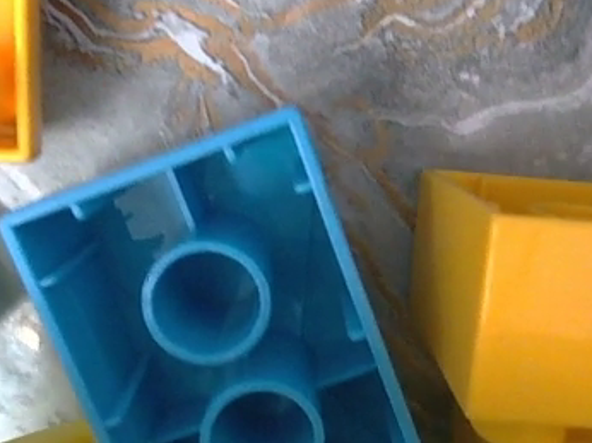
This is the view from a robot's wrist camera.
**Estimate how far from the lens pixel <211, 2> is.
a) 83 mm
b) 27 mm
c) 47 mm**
a) 83 mm

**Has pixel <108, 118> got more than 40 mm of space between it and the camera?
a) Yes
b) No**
a) Yes

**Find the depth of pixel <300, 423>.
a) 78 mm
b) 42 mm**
a) 78 mm

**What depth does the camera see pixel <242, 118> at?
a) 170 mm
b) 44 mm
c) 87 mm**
c) 87 mm

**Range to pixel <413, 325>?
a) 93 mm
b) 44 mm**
a) 93 mm

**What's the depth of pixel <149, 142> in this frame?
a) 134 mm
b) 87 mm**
b) 87 mm

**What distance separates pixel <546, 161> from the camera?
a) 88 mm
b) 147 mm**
a) 88 mm

